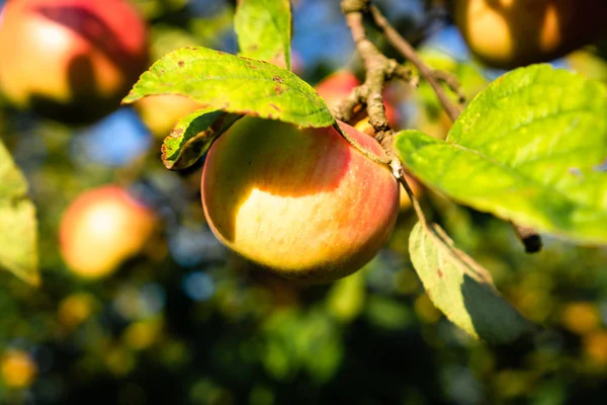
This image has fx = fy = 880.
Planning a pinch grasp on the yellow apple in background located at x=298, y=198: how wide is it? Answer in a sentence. I'd put it at 6.8 cm.
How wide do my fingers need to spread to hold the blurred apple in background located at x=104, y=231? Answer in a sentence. It's about 6.2 cm across.
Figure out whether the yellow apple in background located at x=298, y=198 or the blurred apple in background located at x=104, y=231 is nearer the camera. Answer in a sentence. The yellow apple in background is closer.
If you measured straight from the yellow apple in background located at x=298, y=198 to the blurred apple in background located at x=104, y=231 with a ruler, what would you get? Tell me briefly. Around 42.6 cm, point to point.
